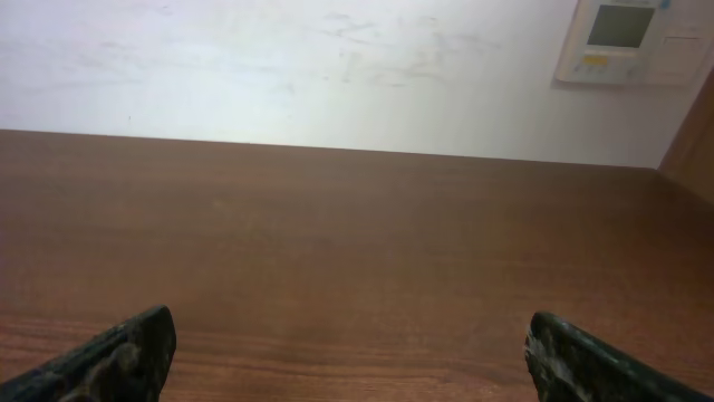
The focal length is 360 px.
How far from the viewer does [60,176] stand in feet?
1.58

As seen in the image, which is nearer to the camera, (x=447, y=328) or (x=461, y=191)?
(x=447, y=328)

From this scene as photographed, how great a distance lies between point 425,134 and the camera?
24.29 inches

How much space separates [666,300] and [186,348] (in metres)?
0.45

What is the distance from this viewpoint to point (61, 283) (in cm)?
32.2

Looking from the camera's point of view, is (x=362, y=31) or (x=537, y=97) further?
(x=537, y=97)

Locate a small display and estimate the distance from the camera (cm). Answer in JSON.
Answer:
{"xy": [630, 40], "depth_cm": 53.7}

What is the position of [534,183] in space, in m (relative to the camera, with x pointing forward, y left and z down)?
(0.566, -0.284, -0.025)

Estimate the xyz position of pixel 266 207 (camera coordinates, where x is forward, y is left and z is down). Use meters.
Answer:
(0.455, 0.110, 0.009)

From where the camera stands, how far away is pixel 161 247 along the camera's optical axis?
0.38 meters

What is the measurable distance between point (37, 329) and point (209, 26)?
1.435 feet

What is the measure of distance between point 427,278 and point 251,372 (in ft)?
0.60

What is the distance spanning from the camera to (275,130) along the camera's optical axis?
0.61 metres

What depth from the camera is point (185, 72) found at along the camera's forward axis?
1.842 ft

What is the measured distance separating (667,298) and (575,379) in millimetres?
392

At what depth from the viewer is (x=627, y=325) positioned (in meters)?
0.32

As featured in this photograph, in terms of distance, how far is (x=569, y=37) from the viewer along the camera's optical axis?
53.7 cm

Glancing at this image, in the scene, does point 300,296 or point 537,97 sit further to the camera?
point 537,97
